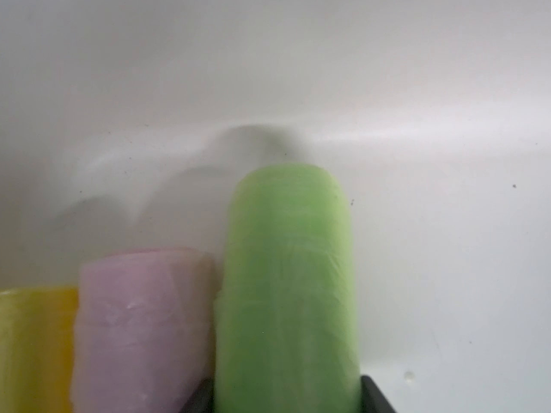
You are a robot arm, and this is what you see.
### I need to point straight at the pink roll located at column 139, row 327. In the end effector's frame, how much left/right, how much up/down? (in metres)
Move 0.045 m left and 0.021 m up.

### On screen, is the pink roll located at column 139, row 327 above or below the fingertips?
The pink roll located at column 139, row 327 appears above the fingertips in the photo.

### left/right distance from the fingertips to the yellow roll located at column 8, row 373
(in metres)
0.088 m left, approximately.

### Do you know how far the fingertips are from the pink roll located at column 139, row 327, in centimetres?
About 5.0 cm.

